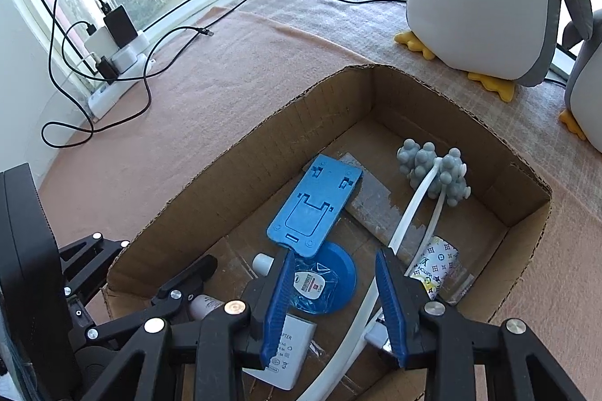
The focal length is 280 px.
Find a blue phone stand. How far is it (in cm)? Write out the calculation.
Position in the image: (317, 205)
Endpoints: (293, 190), (338, 218)
Span in the image = √((338 - 293)² + (218 - 190)²) = 53 px
Actual span ≈ 3.9 cm
Depth = focal length · actual span / span in the image = 280 · 3.9 / 53 = 20.6 cm
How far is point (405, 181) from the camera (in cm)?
20.7
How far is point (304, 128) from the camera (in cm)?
19.9
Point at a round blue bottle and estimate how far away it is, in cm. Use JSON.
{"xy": [329, 286], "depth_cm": 15.7}
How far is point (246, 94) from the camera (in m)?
0.278
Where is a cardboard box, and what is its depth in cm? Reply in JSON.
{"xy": [525, 232], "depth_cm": 14.2}
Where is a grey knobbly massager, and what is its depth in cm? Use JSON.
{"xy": [436, 169], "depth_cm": 15.8}
